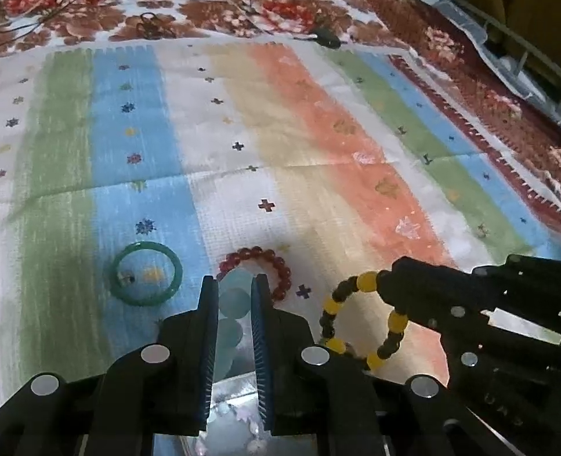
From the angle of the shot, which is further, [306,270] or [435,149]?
[435,149]

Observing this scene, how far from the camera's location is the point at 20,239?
12.10 inches

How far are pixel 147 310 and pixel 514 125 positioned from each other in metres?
0.970

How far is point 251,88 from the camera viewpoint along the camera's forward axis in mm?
586

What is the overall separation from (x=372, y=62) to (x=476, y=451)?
2.915ft

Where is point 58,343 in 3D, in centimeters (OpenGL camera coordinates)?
(-19.2, -10.7, -26.1)

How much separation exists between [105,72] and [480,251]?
0.676 m

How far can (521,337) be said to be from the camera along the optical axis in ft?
0.382

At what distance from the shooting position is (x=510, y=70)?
955 millimetres

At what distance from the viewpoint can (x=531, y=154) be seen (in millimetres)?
714

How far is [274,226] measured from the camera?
1.334ft

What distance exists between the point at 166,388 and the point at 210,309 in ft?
0.113

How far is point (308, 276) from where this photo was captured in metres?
0.377

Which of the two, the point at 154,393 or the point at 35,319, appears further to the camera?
the point at 35,319

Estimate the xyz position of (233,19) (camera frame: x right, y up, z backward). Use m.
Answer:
(-0.102, 0.502, -0.751)

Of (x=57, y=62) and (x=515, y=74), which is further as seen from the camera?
(x=515, y=74)

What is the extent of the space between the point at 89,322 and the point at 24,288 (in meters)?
0.080

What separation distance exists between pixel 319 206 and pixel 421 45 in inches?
32.75

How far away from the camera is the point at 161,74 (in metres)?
0.557

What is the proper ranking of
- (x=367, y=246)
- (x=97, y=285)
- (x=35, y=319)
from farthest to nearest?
(x=367, y=246), (x=97, y=285), (x=35, y=319)

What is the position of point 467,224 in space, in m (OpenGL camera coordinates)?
(0.291, 0.000, -0.499)

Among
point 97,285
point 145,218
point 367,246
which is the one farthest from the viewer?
point 367,246

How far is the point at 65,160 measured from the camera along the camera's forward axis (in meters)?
0.393
